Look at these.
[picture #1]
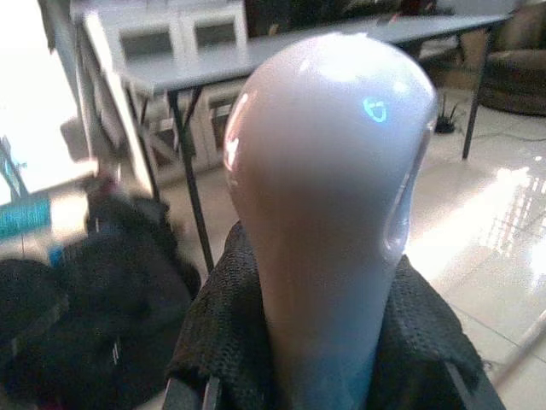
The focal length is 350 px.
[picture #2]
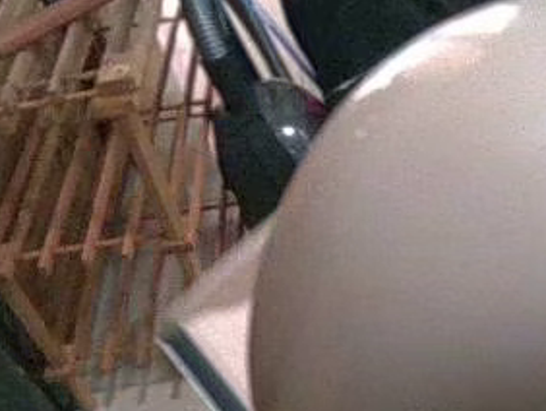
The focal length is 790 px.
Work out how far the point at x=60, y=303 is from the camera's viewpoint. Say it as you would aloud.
One hundred six centimetres.
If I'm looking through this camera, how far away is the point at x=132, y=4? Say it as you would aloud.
Ninety-one centimetres.
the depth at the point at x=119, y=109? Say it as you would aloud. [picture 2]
Seventy-seven centimetres.
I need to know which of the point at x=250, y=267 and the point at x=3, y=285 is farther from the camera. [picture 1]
The point at x=3, y=285.
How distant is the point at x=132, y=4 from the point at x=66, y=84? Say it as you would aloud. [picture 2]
Fifteen centimetres.
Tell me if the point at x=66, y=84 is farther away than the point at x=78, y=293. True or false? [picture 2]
False.
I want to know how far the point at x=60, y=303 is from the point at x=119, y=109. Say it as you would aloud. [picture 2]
Thirty-eight centimetres.
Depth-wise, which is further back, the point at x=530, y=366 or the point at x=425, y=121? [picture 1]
The point at x=530, y=366.
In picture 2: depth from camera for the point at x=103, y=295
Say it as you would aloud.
One hundred twenty-one centimetres.
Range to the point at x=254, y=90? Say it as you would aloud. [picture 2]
One hundred one centimetres.
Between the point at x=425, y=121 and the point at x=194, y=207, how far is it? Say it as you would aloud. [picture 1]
Ninety-eight centimetres.
